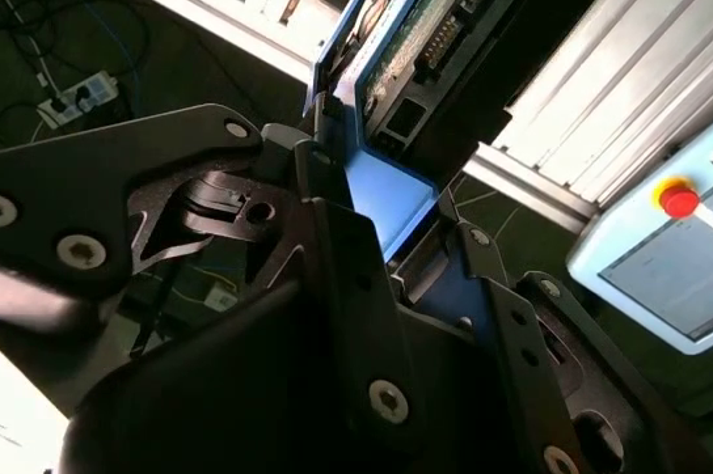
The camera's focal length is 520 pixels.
For a two-finger grasp, how wide is the red button? roughly 1.2 inches
Estimate depth: the red button. roughly 17.8 inches
